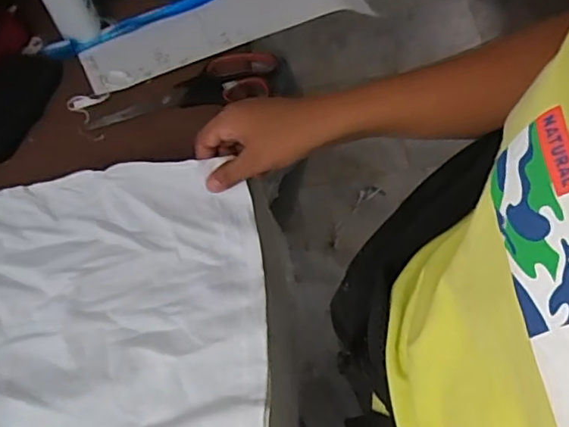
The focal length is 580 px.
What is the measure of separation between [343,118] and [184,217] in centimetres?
16.0

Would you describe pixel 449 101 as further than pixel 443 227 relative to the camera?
Yes

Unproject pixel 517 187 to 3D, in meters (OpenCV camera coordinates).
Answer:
(0.089, -0.010, 0.215)

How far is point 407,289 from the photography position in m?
0.362

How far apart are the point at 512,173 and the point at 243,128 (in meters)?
0.277

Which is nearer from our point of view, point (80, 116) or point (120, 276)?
point (120, 276)

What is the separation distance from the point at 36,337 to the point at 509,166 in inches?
15.15

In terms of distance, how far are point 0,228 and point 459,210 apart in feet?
1.219

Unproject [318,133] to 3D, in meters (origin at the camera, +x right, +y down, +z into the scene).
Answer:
(0.027, -0.061, 0.445)

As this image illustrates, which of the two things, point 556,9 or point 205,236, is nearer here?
point 205,236

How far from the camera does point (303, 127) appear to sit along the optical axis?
1.468 ft

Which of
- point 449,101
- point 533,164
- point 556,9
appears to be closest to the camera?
point 533,164

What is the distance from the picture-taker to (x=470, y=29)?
1.652m

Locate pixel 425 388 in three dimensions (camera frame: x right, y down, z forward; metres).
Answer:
(0.076, 0.094, 0.303)

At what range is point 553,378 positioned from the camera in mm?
192

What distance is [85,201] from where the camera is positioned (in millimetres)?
506

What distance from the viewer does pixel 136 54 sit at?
0.586 metres

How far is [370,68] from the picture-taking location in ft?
5.343

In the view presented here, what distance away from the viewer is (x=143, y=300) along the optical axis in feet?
1.559

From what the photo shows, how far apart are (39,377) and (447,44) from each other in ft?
4.907

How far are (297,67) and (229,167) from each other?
117.6 centimetres

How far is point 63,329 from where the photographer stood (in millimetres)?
464

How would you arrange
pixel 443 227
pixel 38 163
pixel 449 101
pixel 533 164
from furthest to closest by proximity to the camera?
pixel 38 163 → pixel 449 101 → pixel 443 227 → pixel 533 164
